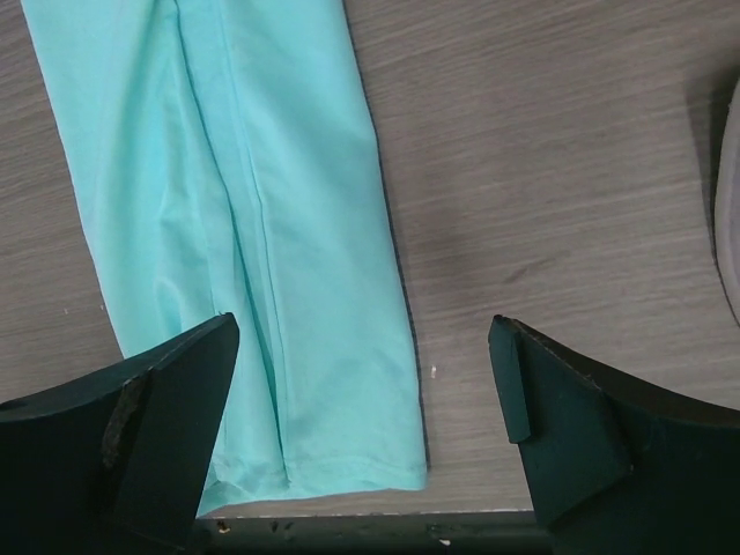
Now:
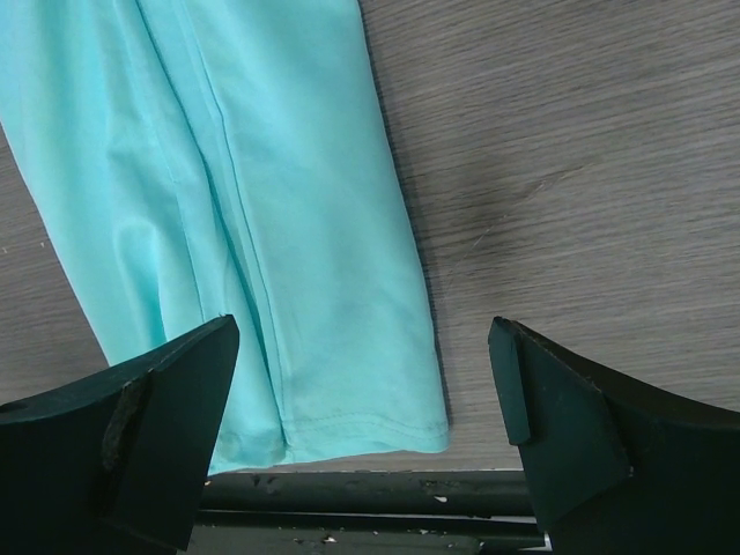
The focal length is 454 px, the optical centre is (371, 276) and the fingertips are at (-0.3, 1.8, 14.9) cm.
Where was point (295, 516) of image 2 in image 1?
out of view
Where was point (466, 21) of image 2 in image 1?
[468, 150]
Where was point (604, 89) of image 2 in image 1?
[571, 203]
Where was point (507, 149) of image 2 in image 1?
[498, 244]
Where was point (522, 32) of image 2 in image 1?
[509, 160]
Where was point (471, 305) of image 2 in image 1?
[451, 369]
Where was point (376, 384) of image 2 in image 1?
[368, 429]
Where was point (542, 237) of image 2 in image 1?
[527, 311]
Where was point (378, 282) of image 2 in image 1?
[376, 344]
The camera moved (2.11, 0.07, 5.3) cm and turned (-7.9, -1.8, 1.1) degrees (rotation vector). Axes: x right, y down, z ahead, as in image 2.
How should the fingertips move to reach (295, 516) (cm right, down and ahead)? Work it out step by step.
Match in image 1: out of view, so can't triangulate
Estimated depth ≈ 30.6 cm
Right of the camera = (x - centre x) × depth / focal length = (295 - 371) × 30.6 / 454 = -5.1 cm
Down from the camera = (y - centre y) × depth / focal length = (516 - 276) × 30.6 / 454 = 16.2 cm
Offset = (right, down, depth) - fingertips = (-5.1, 16.2, 30.6) - (-0.3, 1.8, 14.9) = (-4.8, 14.4, 15.7) cm
Would the fingertips close on that exact spot? no
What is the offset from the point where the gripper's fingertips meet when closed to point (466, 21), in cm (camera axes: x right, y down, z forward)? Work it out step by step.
Match in image 1: (468, 150)
Lens distortion: small
With the camera's turn undone = (468, 150) rotated by (7.9, 1.8, -1.1) degrees = (485, 76)
Disparity in y = 76 - 21 = 55 px
Pixels from centre = 76 - 276 = -200 px
Depth = (focal length × move down - pixels from centre × move ahead) / disparity = (454 × 0.07 - (-200) × 5.3) / 55 = (31.78 - (-1060)) / 55 = 1091.78 / 55 = 19.9 cm
Right of the camera ≈ 4.2 cm
Down from the camera ≈ -11.4 cm
Offset = (right, down, depth) - fingertips = (4.2, -11.4, 19.9) - (-0.3, 1.8, 14.9) = (4.5, -13.2, 5.0) cm
Would the fingertips close on that exact spot? no
